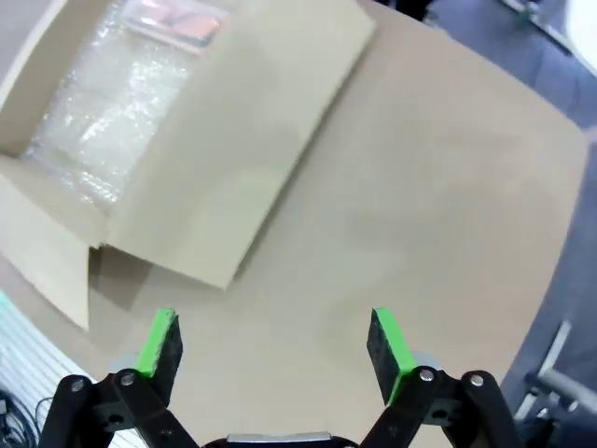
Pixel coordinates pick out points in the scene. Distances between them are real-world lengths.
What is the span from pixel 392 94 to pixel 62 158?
0.416 metres

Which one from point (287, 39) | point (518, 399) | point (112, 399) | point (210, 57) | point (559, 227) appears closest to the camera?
point (112, 399)

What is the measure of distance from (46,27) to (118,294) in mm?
353

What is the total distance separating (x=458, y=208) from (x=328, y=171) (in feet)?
0.485

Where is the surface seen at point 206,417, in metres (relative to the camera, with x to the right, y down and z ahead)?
(-0.110, 0.223, 0.350)

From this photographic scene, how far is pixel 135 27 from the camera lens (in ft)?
1.114

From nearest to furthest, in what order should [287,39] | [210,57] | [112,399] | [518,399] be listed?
1. [112,399]
2. [210,57]
3. [287,39]
4. [518,399]

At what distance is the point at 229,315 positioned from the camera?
351mm

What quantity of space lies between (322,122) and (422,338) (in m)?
0.257

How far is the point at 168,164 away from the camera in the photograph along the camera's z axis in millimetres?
268

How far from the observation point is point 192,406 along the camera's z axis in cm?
35.1

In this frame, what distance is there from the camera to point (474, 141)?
0.341m

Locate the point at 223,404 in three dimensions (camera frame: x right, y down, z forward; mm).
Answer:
(-88, 201, 349)

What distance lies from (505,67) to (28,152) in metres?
1.697

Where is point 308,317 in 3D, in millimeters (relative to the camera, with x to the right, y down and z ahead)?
(10, 91, 346)

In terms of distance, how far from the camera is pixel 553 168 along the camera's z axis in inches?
13.20

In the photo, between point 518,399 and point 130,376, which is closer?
point 130,376

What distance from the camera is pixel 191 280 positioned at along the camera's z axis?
0.354 meters

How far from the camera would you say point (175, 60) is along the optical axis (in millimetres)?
348

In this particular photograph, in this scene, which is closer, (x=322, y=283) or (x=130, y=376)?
(x=130, y=376)

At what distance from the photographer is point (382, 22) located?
350 millimetres

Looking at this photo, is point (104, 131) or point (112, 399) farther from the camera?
point (104, 131)

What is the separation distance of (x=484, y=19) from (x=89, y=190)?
174.4cm
